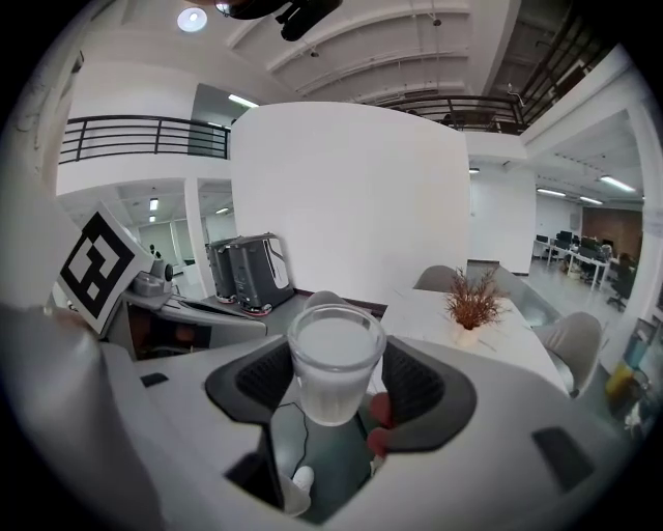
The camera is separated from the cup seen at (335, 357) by 0.07 meters.
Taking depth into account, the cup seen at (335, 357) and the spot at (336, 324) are 0.02 meters apart.
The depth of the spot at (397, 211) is 1.59 meters.
